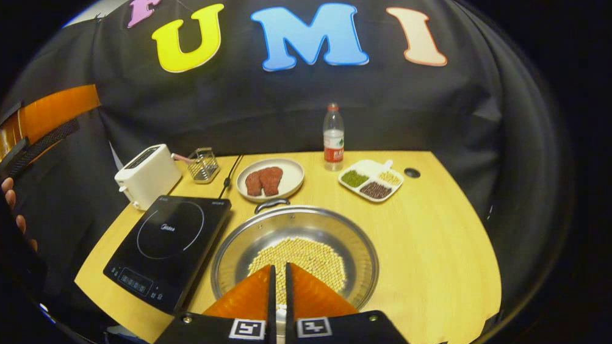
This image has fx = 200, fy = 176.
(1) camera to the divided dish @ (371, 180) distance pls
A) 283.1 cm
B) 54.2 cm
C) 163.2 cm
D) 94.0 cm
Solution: B) 54.2 cm
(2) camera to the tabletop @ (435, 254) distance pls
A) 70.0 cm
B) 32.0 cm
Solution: B) 32.0 cm
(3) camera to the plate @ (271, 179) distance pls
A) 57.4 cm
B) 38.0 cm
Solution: A) 57.4 cm
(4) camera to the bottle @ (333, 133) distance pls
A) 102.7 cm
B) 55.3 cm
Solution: B) 55.3 cm
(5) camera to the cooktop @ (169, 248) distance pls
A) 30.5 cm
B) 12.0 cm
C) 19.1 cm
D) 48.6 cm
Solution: A) 30.5 cm
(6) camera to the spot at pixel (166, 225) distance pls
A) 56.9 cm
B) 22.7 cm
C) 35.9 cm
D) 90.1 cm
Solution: C) 35.9 cm
